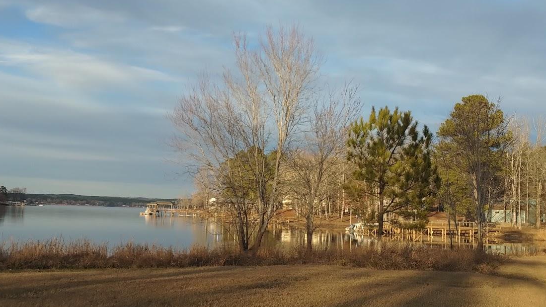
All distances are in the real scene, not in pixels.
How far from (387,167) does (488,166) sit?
471 cm

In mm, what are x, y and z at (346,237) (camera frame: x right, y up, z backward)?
(6695, -7689, -47443)

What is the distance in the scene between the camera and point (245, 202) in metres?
21.4

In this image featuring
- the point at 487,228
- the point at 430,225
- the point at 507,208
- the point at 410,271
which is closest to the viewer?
the point at 410,271

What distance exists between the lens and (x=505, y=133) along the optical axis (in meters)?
32.9

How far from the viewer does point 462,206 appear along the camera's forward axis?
4679cm

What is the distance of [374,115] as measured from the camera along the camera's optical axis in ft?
74.9

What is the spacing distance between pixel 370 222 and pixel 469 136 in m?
5.78

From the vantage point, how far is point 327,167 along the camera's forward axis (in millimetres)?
22346

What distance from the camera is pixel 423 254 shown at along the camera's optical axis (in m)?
18.4

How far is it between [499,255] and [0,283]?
18.9 metres

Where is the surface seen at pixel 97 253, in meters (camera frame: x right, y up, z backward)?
(-5.28, -3.00, -15.40)

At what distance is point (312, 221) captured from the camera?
22.8 metres

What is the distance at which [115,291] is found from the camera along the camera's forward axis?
10064mm

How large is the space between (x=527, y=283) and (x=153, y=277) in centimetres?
1030

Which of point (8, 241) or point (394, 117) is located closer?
point (8, 241)

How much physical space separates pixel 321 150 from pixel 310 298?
1239 cm

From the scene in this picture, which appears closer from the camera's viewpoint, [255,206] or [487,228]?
[255,206]

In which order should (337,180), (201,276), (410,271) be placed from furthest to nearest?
1. (337,180)
2. (410,271)
3. (201,276)

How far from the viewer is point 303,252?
62.2ft

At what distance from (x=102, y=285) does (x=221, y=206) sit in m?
11.4

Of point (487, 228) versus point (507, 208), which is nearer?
point (487, 228)

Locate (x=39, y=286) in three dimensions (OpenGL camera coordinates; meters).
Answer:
(-4.72, -2.69, -10.33)
